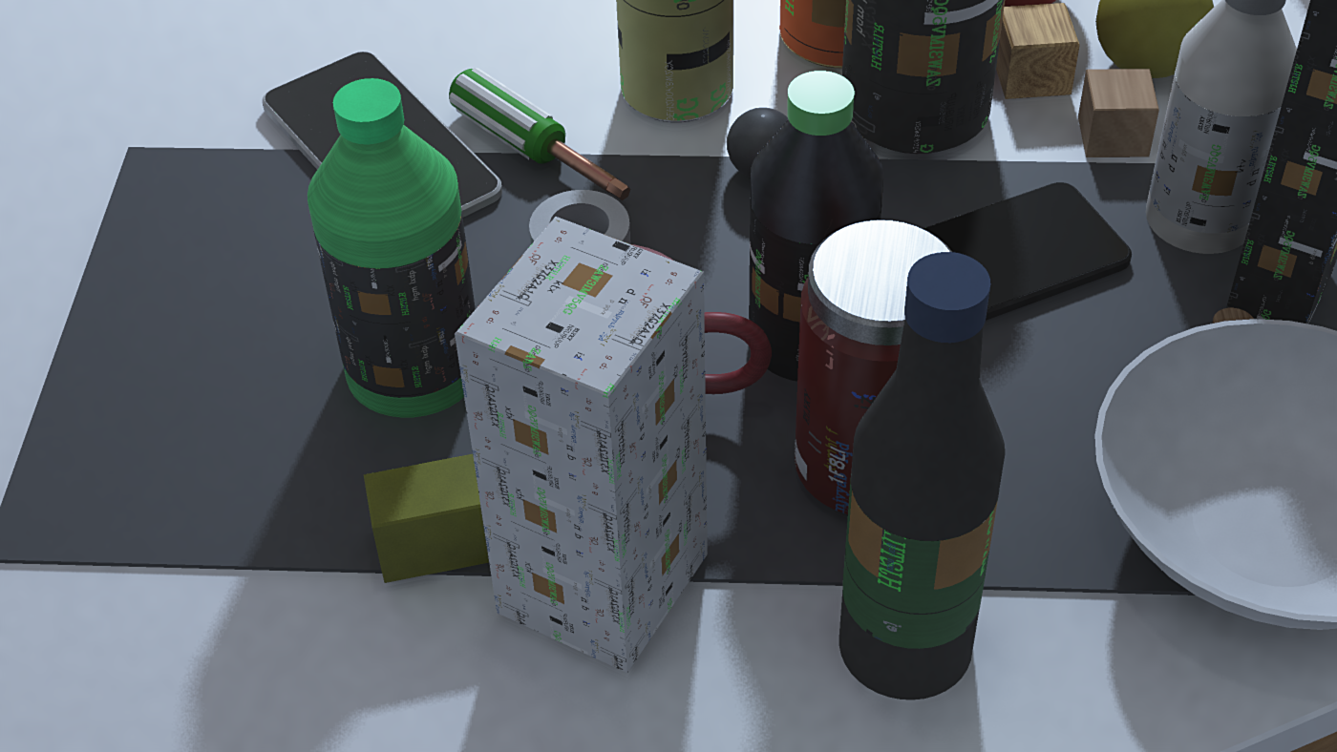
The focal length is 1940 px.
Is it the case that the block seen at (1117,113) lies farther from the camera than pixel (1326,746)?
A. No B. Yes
A
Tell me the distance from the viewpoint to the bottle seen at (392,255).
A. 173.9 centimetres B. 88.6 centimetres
B
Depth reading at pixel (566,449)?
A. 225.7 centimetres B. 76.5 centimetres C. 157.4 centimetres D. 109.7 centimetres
B
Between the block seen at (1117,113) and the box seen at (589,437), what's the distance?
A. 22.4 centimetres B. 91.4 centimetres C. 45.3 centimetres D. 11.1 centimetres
C
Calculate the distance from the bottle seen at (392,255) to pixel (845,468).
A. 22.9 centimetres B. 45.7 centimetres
A
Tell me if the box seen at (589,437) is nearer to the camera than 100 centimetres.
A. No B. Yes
B
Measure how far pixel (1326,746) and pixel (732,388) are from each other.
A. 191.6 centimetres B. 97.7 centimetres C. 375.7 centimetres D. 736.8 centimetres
B
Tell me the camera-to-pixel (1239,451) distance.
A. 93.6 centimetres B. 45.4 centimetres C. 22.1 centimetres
A
